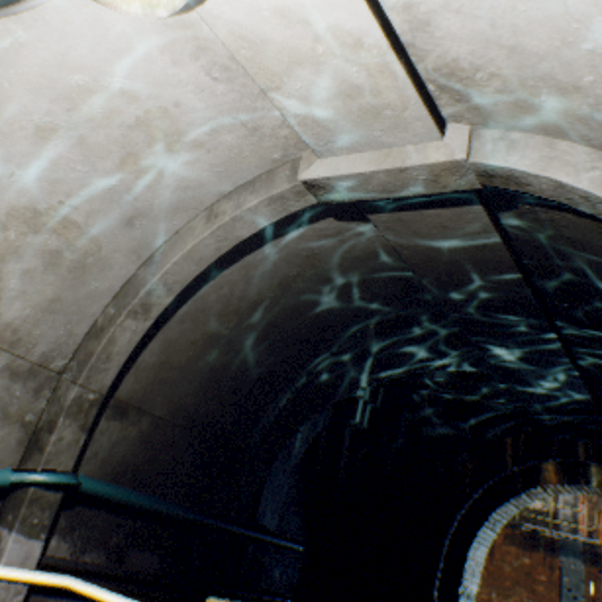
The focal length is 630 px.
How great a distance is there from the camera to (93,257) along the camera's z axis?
417cm

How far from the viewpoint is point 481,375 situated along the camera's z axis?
779 centimetres

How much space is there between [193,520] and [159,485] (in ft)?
1.41

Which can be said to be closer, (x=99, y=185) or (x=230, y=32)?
(x=230, y=32)

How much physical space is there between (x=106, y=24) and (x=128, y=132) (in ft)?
2.43

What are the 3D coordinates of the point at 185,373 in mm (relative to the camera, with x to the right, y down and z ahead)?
(-977, 564, 5300)

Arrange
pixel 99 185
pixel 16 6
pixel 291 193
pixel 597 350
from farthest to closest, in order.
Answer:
pixel 597 350 > pixel 291 193 > pixel 99 185 > pixel 16 6

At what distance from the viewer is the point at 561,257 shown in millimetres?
4654

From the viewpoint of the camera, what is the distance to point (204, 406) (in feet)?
18.4

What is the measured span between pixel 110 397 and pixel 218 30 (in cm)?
292

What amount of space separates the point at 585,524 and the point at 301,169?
20681 millimetres

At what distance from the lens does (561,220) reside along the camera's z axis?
4112 millimetres

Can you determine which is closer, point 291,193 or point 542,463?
point 291,193

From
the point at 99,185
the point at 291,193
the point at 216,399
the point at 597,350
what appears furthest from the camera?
the point at 597,350

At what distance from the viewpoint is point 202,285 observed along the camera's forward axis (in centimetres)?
490

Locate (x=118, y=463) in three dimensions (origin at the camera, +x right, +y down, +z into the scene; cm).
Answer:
(-141, 120, 496)

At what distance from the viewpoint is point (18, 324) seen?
401 centimetres

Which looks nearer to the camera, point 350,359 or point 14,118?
point 14,118

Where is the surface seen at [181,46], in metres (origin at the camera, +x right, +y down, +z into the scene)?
(-0.66, -1.40, 3.23)

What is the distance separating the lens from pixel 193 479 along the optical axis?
5.70 m

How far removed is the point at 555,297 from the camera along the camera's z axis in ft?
17.8

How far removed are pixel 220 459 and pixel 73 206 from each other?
2988 millimetres

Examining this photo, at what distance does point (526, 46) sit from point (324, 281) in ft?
10.0
